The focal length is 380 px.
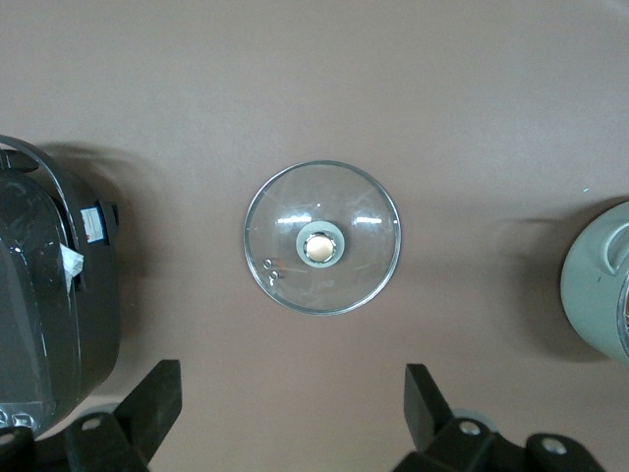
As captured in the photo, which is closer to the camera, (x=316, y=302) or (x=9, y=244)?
(x=9, y=244)

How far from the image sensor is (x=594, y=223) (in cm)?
53.8

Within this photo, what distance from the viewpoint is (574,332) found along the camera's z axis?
0.604 metres

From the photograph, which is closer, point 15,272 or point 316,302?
point 15,272

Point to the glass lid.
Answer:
(321,237)

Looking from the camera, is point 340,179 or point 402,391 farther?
point 402,391

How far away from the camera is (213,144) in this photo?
571 mm

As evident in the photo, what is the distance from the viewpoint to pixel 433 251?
589 mm

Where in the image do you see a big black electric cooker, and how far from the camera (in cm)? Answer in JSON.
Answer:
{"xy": [49, 285], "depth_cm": 44.1}

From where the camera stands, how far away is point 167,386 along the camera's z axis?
0.136 metres

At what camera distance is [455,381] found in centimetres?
62.5

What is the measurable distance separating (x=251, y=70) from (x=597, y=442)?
82.0 cm

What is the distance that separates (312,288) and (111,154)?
37.0 centimetres

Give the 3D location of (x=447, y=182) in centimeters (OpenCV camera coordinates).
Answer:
(19.5, -8.7, 57.1)

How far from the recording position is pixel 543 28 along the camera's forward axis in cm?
53.1

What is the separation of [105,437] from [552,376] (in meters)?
0.703

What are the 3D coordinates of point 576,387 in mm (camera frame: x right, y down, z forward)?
(426, 243, 621)

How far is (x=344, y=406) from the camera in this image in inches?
25.19

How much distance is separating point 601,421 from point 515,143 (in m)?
0.485
